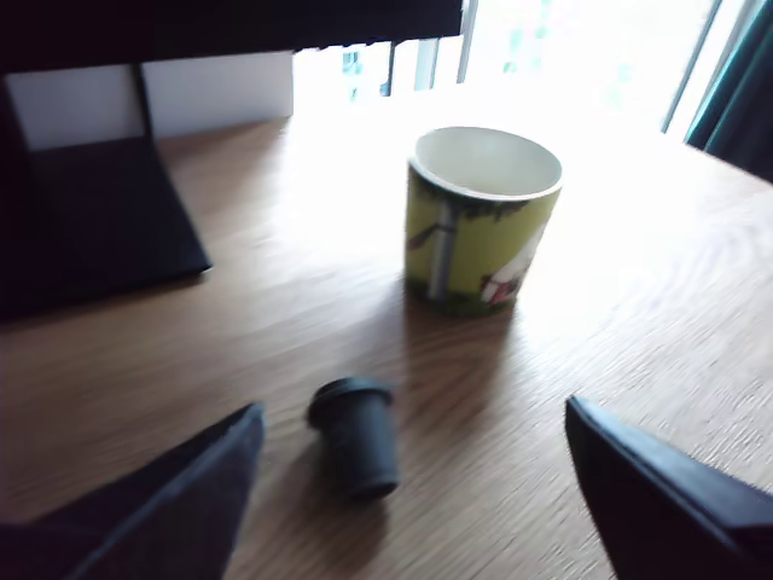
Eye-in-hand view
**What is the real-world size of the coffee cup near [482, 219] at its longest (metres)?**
0.106 meters

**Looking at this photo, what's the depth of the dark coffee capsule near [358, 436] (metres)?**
0.214 meters

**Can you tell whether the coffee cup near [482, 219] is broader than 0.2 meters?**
no

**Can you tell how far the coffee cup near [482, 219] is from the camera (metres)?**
0.261 meters

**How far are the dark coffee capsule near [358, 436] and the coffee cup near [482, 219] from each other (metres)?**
0.117 meters

